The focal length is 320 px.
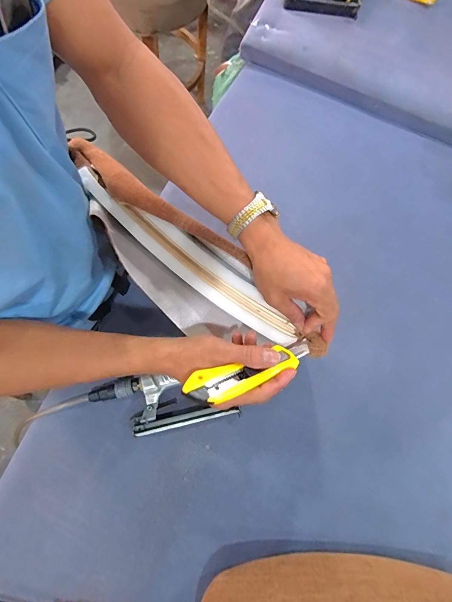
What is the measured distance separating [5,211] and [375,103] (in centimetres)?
83.1

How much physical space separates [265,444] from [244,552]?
6.16 inches

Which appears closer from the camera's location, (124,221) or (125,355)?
(125,355)

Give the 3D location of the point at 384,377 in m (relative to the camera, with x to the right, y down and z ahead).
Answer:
(0.294, 0.142, 0.601)

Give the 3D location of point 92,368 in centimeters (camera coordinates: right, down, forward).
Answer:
(-14.1, 7.2, 34.2)

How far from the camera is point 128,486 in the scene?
51.1 centimetres

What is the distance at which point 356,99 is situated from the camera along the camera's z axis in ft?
2.52

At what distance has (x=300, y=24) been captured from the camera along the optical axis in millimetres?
778

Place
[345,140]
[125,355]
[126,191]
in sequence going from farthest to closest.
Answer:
[345,140]
[126,191]
[125,355]

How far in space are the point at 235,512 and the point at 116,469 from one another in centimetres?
20.1

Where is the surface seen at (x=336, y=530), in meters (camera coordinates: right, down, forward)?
(0.175, 0.364, 0.511)

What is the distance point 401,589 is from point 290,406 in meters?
0.28

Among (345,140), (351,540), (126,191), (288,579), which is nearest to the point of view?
(126,191)

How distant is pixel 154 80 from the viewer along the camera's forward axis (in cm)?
30.7

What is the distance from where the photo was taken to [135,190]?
0.40 meters

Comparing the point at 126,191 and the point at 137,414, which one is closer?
the point at 126,191

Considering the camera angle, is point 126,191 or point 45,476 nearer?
point 126,191

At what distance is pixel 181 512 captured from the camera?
50.3 centimetres

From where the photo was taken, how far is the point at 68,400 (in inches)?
21.12

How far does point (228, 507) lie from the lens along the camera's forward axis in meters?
0.51

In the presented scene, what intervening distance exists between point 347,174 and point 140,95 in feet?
1.76

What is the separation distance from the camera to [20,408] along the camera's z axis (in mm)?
1180

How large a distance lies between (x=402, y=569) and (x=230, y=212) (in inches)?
22.46
